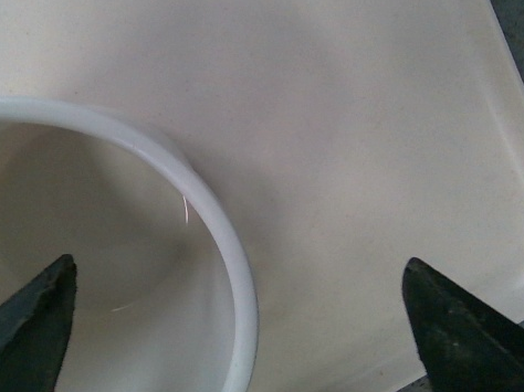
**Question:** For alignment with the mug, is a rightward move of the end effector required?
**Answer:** no

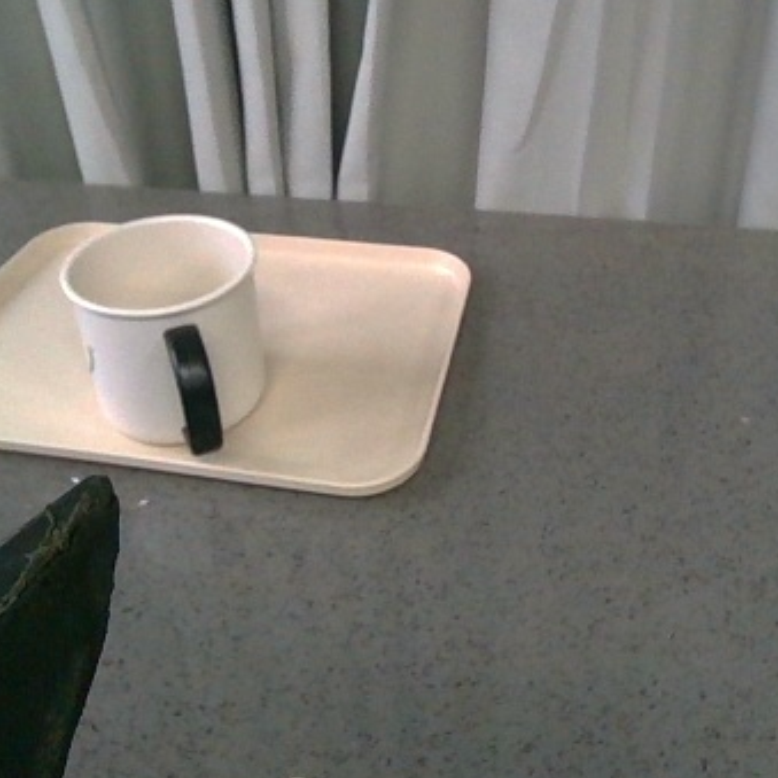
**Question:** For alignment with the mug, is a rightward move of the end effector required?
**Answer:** no

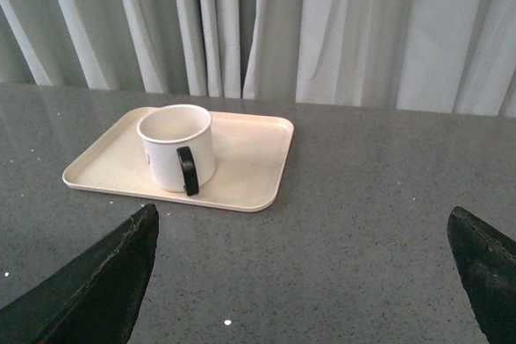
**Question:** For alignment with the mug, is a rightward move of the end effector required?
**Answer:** no

